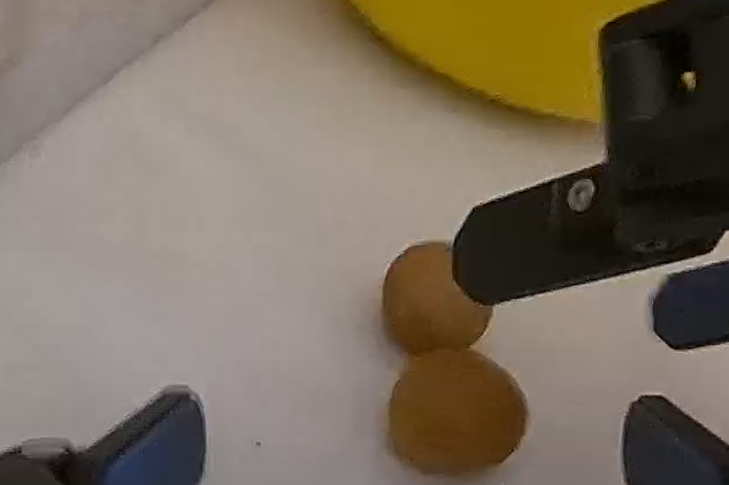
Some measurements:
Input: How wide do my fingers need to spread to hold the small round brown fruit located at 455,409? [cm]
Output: 2.8 cm.
